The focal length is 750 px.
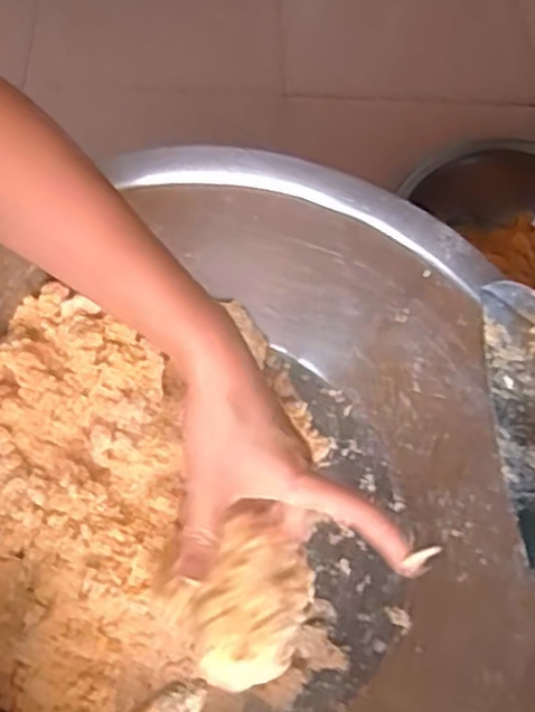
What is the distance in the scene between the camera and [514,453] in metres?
0.429

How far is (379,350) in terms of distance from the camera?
1.932ft

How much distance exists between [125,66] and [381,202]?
151.6 centimetres

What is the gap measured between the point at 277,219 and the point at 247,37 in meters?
1.364

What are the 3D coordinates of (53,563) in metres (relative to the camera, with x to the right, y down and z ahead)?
(-0.136, 0.129, 0.466)

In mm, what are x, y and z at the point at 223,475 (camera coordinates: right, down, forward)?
(-25, 61, 393)

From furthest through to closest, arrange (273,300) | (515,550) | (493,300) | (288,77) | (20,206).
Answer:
1. (288,77)
2. (273,300)
3. (515,550)
4. (493,300)
5. (20,206)

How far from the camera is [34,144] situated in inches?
14.24

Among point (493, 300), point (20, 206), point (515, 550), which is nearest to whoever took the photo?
point (20, 206)

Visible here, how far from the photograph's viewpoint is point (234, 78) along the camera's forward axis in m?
1.738

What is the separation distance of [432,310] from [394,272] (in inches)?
1.45

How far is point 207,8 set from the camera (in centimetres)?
176.4

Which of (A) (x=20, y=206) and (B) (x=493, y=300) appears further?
(B) (x=493, y=300)

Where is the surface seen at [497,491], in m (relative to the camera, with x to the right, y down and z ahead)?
(0.150, 0.088, 0.539)

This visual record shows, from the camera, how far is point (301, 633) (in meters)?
0.527

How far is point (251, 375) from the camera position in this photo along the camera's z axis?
40.1 centimetres

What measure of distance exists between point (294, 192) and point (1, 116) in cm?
23.6

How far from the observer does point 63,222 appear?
0.378 metres

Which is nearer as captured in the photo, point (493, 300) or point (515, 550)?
point (493, 300)

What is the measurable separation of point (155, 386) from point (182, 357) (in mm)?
143

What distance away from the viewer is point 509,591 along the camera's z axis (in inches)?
19.84

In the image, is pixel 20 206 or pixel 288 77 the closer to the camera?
pixel 20 206

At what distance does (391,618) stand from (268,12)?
1.558 meters
